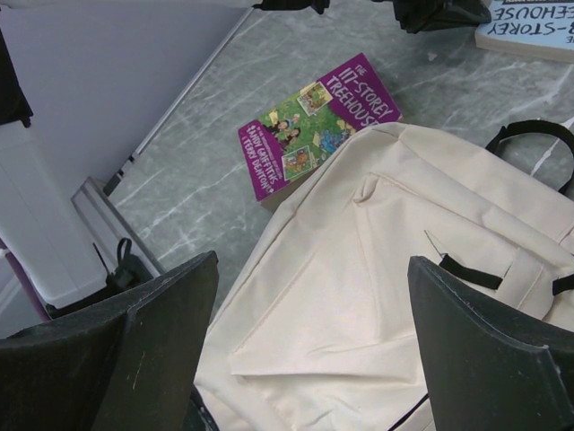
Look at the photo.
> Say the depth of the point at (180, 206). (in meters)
The range from the camera to the point at (180, 206) is 0.583m.
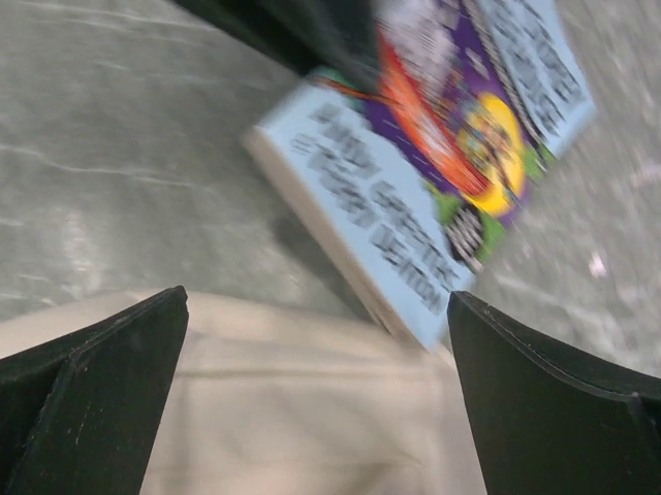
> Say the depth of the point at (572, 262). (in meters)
The range from the camera to the point at (572, 262) is 0.286m.
